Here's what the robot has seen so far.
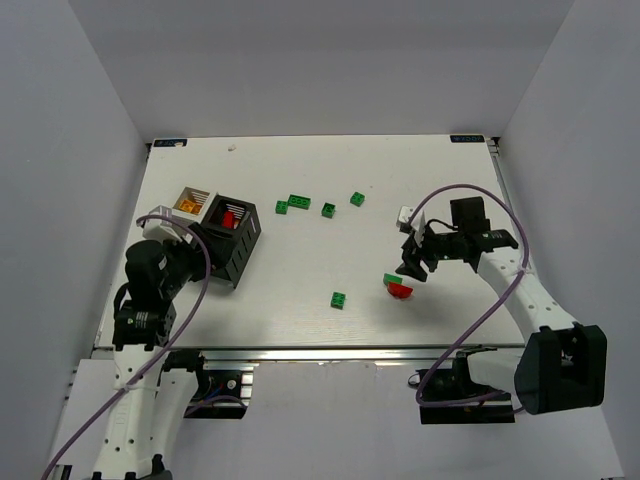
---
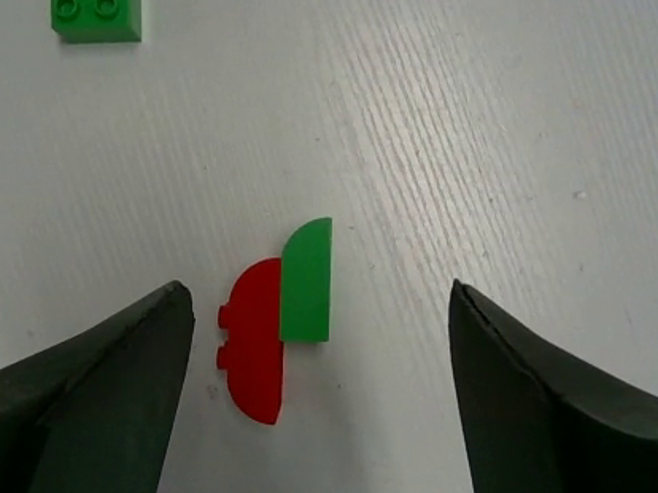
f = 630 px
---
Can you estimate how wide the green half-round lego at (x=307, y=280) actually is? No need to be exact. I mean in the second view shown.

2 cm

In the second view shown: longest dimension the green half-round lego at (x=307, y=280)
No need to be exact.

5 cm

